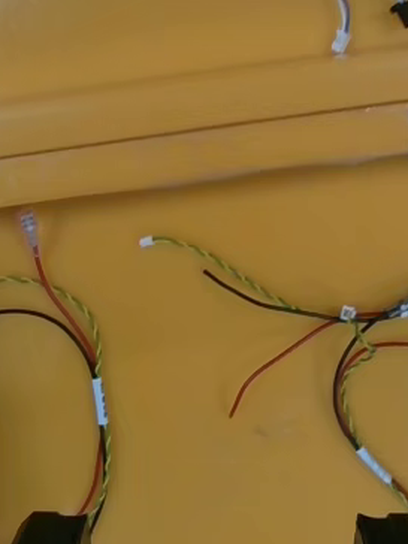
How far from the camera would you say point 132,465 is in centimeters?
Estimated at 28.9cm.
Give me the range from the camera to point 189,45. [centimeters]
That's 23.4cm.
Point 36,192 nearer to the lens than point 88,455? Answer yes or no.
Yes
